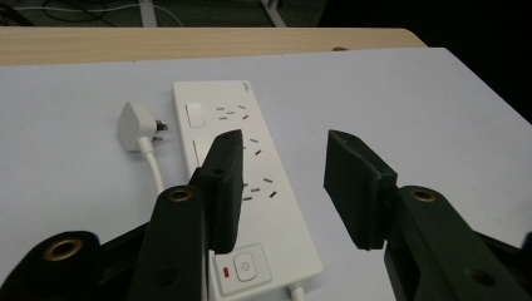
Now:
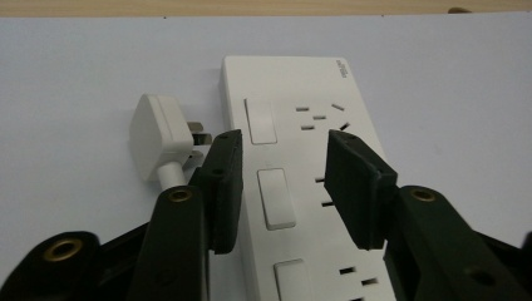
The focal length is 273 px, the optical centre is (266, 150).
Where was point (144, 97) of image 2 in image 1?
[127, 103]
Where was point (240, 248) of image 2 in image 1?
hidden
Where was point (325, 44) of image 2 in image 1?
[241, 73]
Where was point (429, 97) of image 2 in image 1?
[309, 102]
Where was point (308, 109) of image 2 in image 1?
[223, 109]
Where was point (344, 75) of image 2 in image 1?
[247, 90]
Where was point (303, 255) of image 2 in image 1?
hidden
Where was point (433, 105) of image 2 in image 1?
[311, 107]
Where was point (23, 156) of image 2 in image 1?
[52, 143]
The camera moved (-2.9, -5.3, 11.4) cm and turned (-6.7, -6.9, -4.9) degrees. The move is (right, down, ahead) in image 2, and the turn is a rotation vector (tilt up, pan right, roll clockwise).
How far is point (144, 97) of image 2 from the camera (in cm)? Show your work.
In image 1: (127, 103)
Lens distortion: small
Corrected for the turn = (127, 103) rotated by (6.7, 6.9, 4.9) degrees = (169, 62)
Shift in y = 62 - 97 = -35 px
Pixels from centre = 62 - 150 = -88 px
Depth = (focal length × move down - pixels from centre × move ahead) / shift = (273 × (-5.3) - (-88) × 11.4) / (-35) = (-1446.9 - (-1003.2)) / (-35) = -443.7 / (-35) = 12.7 cm
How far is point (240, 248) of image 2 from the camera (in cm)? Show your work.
In image 1: hidden, so can't triangulate
Estimated depth ≈ 14.0 cm
